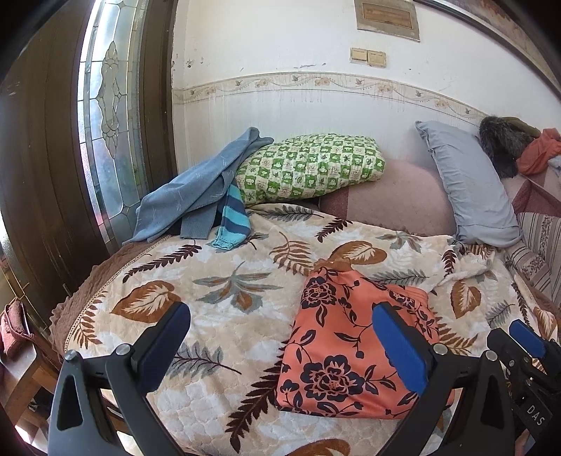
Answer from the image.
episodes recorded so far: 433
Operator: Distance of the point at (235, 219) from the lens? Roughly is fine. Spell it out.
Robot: six hundred twenty-one millimetres
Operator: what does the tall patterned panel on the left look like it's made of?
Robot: it looks like decorative leaded glass set in a dark wooden frame.
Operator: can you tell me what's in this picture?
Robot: a gripper's black and blue fingers are in front of a bed with a leaf-print cover, several pillows, some draped cloth and a patterned glass panel off to the left.
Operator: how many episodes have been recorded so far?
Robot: 433 episodes
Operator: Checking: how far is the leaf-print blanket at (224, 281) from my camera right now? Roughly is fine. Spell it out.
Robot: four hundred thirty-two millimetres
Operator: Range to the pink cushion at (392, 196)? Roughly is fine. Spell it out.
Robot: six hundred seventy-nine millimetres
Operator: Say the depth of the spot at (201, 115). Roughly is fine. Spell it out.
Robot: one thousand fifteen millimetres
